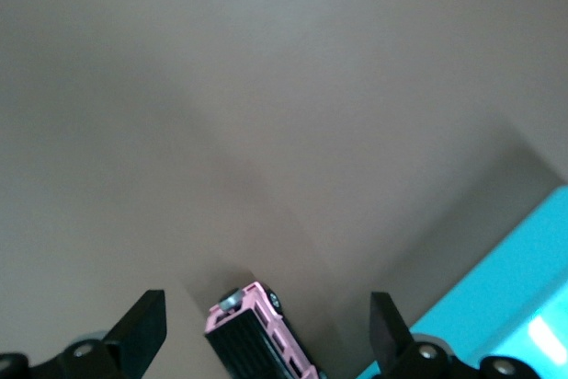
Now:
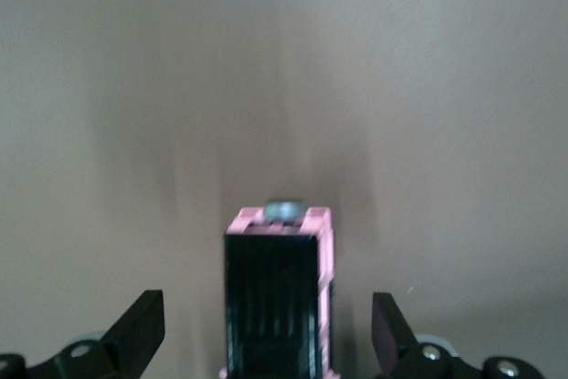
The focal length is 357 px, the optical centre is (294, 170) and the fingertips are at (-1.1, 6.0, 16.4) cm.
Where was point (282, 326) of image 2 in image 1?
[260, 364]
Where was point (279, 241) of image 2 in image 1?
[234, 321]
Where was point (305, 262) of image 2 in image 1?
[251, 325]
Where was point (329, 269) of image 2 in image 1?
[274, 314]
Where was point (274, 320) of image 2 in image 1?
[254, 363]
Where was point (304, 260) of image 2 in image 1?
[250, 325]
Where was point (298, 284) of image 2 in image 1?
[255, 338]
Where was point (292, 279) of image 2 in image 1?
[250, 337]
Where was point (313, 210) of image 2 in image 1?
[247, 289]
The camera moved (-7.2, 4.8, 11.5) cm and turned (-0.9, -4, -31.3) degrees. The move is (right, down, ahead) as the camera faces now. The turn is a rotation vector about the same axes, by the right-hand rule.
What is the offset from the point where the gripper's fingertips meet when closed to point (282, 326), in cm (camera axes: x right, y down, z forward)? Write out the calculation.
In image 1: (260, 364)
Lens distortion: small
Corrected for the turn = (260, 364) rotated by (0.9, 4, 31.3) degrees = (192, 316)
Shift in x = 192 − 282 = -90 px
Pixels from centre = 192 − 294 = -102 px
Depth = (focal length × move right − pixels from centre × move ahead) / shift = (357 × (-7.2) − (-102) × 11.5) / (-90) = (-2570.4 − (-1173)) / (-90) = -1397.4 / (-90) = 15.5 cm
Right of the camera = (x − centre x) × depth / focal length = (282 − 294) × 15.5 / 357 = -0.5 cm
Down from the camera = (y − centre y) × depth / focal length = (326 − 170) × 15.5 / 357 = 6.8 cm
Offset = (right, down, depth) − fingertips = (-0.5, 6.8, 15.5) − (-1.1, 6.0, 16.4) = (0.6, 0.8, -0.9) cm
Would the fingertips close on that exact spot? yes
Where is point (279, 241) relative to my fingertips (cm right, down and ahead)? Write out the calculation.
In image 1: (234, 321)
Lens distortion: small
Corrected for the turn = (234, 321) rotated by (0.9, 4, 31.3) degrees = (192, 267)
Shift in x = 192 − 279 = -87 px
Pixels from centre = 192 − 294 = -102 px
Depth = (focal length × move right − pixels from centre × move ahead) / shift = (357 × (-7.2) − (-102) × 11.5) / (-87) = (-2570.4 − (-1173)) / (-87) = -1397.4 / (-87) = 16.1 cm
Right of the camera = (x − centre x) × depth / focal length = (279 − 294) × 16.1 / 357 = -0.7 cm
Down from the camera = (y − centre y) × depth / focal length = (241 − 170) × 16.1 / 357 = 3.2 cm
Offset = (right, down, depth) − fingertips = (-0.7, 3.2, 16.1) − (-1.1, 6.0, 16.4) = (0.4, -2.8, -0.3) cm
Would the fingertips close on that exact spot? no
